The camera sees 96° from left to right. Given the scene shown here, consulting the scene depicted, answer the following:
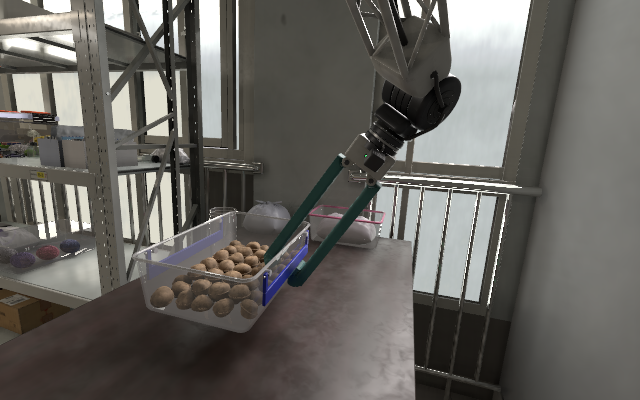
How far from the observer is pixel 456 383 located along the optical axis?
4.501 feet

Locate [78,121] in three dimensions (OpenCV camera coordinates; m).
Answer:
(-1.505, -0.489, 1.810)

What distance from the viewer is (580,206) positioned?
0.86 m

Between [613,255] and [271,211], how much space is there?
41.05 inches

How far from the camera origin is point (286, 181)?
55.30 inches

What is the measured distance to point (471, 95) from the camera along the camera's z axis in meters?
1.18

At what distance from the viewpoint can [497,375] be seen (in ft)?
4.30

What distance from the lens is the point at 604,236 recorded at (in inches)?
29.24

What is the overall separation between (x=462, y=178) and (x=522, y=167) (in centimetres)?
21.7

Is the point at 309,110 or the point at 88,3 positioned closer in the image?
the point at 88,3

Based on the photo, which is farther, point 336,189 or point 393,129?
point 336,189

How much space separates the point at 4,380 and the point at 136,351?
0.17 meters

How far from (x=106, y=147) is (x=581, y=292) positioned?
1466 mm

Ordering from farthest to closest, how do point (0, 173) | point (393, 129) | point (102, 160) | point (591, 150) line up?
1. point (0, 173)
2. point (102, 160)
3. point (591, 150)
4. point (393, 129)

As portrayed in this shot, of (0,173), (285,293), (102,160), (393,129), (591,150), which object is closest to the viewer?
(393,129)

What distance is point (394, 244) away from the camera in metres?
1.17

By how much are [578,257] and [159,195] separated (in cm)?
180.4

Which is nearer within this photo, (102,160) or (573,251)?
(573,251)

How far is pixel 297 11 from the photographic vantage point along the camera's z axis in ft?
4.11

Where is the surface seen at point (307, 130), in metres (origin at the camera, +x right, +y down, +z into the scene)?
(-0.057, -0.318, 1.330)

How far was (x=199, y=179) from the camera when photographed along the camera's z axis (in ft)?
4.70

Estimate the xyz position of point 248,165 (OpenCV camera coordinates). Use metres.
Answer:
(-0.343, -0.166, 1.394)

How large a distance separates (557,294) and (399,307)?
602mm
